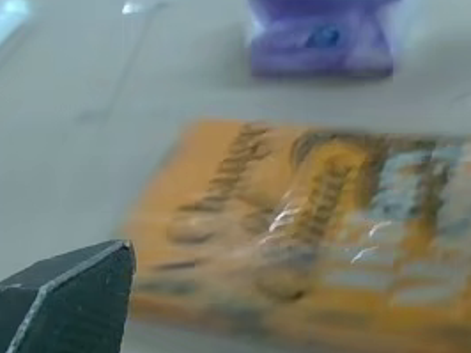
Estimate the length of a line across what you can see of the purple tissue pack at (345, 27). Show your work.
Real span ≈ 12.2 cm
Edge pixels: (252, 27), (401, 27)
Span in pixels = 401 − 252 = 149 px
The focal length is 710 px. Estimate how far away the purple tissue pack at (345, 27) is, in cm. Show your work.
Distance = focal length × real span ÷ span in pixels = 710 × 12.2 ÷ 149 = 58.1 cm
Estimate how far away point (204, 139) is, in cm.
48.1
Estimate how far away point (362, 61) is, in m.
0.540
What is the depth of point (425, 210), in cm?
39.7
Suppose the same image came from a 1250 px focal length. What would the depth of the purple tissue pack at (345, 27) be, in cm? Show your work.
Distance = focal length × real span ÷ span in pixels = 1250 × 12.2 ÷ 149 = 102.3 cm
